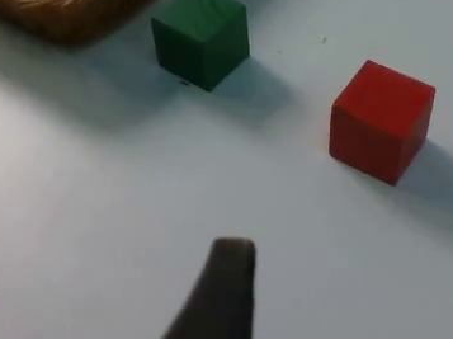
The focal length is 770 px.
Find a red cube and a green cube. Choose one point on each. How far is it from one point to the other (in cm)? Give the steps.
Red cube: at (382, 109), depth ≈ 47.8 cm
Green cube: at (199, 29), depth ≈ 53.4 cm
Gap across the image ≈ 12.8 cm
Depth gap = 53.4 - 47.8 = 5.6 cm
Distance = √(gap across the image² + depth gap²) = √(12.8² + 5.6²) = 14.0 cm
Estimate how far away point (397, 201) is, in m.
0.491
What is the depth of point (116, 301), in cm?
45.0
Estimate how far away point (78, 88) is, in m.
0.569
